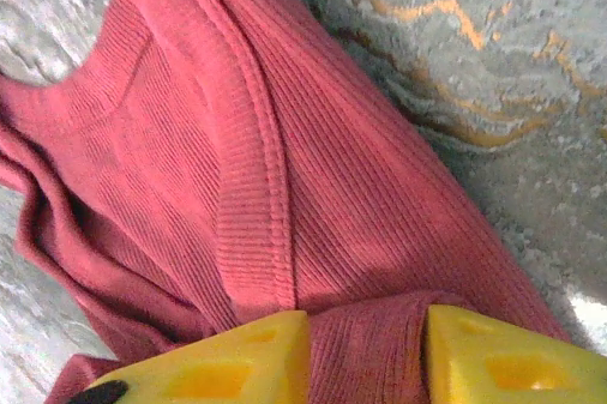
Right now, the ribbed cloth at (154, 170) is 100 millimetres from the gripper tips.
